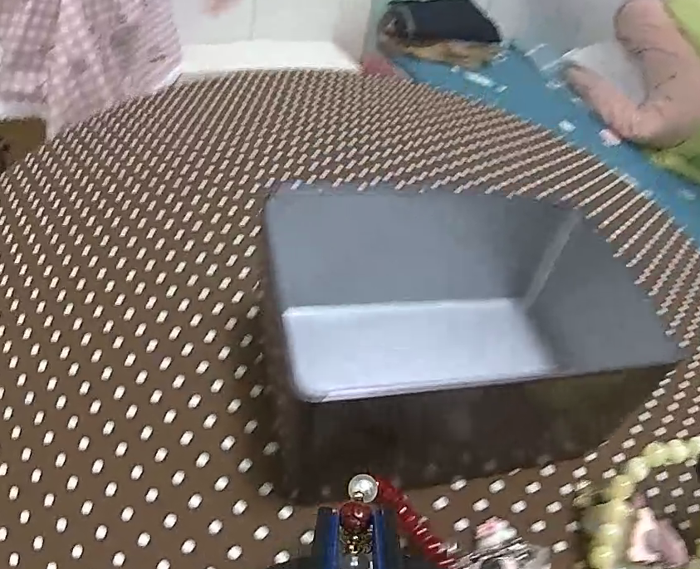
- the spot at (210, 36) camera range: 1508 millimetres
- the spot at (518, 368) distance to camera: 234 millimetres
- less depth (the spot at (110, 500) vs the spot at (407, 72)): The spot at (110, 500)
